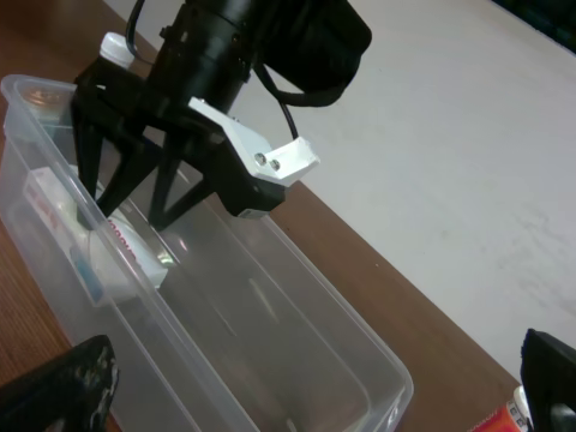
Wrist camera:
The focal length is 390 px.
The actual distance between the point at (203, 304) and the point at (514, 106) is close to 488 millimeters.
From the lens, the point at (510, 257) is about 555 millimeters away.
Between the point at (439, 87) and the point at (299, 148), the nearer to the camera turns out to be the point at (299, 148).
